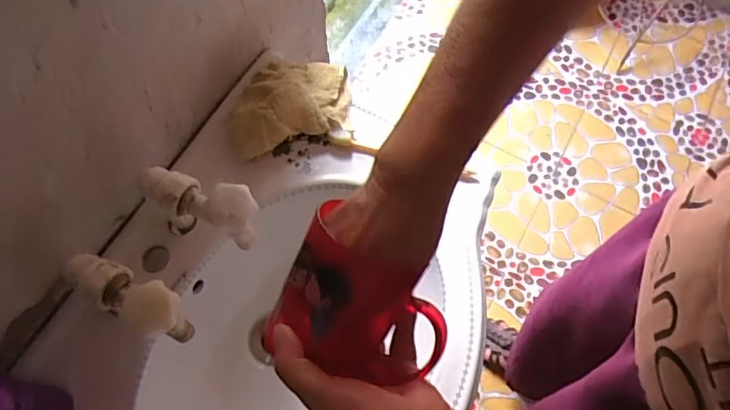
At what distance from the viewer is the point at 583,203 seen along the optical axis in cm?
134.9

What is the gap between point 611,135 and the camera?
4.631ft

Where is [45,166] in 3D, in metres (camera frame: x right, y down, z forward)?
(-0.277, -0.034, 0.466)

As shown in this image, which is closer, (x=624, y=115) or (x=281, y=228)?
(x=281, y=228)

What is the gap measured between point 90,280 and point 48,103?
155mm

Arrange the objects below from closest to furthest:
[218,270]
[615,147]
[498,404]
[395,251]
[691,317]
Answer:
1. [395,251]
2. [691,317]
3. [218,270]
4. [498,404]
5. [615,147]

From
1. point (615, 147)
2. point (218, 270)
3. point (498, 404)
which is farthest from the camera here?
point (615, 147)

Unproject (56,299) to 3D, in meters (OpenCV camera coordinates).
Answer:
(-0.323, 0.099, 0.562)

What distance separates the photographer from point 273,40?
0.714 m

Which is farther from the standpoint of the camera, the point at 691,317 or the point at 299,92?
the point at 299,92

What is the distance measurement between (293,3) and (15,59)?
41.2 cm

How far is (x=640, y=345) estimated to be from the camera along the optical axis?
427mm

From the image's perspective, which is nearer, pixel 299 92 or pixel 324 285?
pixel 324 285

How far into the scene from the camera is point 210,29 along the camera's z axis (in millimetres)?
588

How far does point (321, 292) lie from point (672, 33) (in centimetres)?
160.5

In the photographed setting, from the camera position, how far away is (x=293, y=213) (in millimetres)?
647

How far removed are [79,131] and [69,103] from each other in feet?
0.112

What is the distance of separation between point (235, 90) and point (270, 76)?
4.7 cm

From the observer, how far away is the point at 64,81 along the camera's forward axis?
17.32 inches

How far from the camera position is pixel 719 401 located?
0.337 m

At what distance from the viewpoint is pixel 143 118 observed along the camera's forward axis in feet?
1.835

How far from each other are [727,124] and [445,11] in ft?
2.636

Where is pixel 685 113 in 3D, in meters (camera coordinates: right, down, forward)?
(0.840, -0.240, 1.411)
